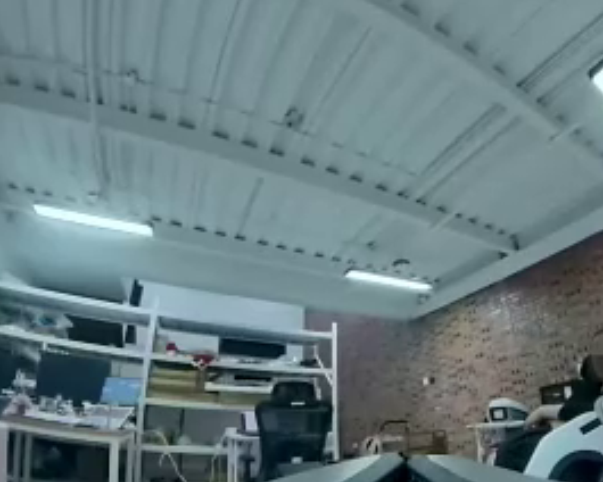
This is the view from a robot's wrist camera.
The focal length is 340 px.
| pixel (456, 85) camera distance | 7.1 feet |
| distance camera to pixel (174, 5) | 6.4 feet |
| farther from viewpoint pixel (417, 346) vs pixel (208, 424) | Pixel (417, 346) |
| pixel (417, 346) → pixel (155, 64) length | 15.1 feet |
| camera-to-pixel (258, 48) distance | 7.1 feet |
